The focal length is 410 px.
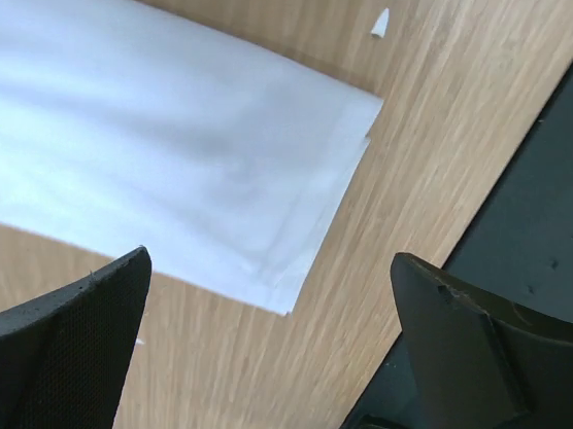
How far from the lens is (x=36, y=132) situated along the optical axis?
10.87 inches

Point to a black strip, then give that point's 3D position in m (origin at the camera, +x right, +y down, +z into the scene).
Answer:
(561, 197), at (0.164, -0.010, 0.241)

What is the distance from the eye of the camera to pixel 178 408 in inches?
18.15

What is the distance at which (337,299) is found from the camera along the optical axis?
1.060 ft

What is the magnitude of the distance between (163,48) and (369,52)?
11.7cm

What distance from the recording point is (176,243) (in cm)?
31.5

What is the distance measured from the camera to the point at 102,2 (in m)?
0.221

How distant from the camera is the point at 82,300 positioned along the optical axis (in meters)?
0.095

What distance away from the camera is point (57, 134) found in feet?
0.902

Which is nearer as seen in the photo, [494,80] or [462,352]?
[462,352]

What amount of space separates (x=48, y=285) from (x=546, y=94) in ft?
1.351

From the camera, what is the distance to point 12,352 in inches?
2.74

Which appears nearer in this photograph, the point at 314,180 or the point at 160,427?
the point at 314,180

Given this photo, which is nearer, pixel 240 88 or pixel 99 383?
pixel 99 383

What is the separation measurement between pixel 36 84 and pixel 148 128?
77mm

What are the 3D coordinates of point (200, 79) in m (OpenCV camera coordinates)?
(-0.051, -0.080, 0.238)

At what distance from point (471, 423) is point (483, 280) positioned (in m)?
0.218

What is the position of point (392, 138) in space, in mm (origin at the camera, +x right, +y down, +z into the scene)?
(63, -45, 240)
